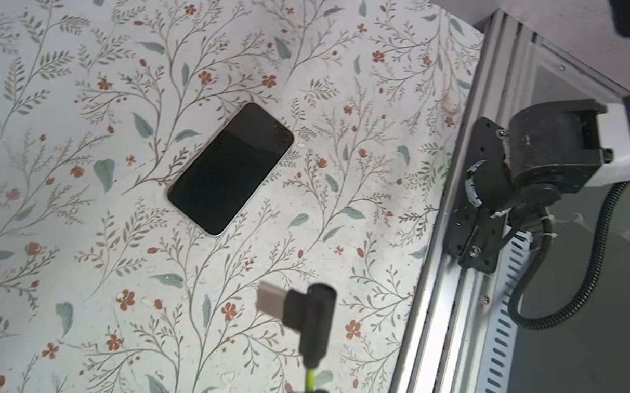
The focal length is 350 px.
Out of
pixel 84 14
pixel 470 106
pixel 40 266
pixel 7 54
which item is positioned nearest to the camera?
pixel 40 266

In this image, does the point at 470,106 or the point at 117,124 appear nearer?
the point at 117,124

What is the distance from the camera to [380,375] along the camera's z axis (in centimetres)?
35.3

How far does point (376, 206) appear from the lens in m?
0.410

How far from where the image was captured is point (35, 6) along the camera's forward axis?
1.258ft

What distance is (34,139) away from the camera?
344 mm

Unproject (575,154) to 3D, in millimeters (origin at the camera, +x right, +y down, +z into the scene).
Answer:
(237, -35, 317)

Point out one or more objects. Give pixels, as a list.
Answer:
- plug (307, 305)

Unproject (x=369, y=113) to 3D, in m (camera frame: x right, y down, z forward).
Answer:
(0.069, -0.097, 0.446)

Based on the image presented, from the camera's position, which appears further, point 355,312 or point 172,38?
point 172,38

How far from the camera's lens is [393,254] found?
0.398 m

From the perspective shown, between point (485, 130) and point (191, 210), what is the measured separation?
15.23 inches

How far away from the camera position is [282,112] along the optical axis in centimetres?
41.8

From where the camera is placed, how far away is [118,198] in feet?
1.134

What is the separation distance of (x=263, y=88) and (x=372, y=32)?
0.179 m

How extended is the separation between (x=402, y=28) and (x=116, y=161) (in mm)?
401

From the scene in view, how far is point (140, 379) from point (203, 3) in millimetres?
394

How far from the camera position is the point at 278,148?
39.5 centimetres
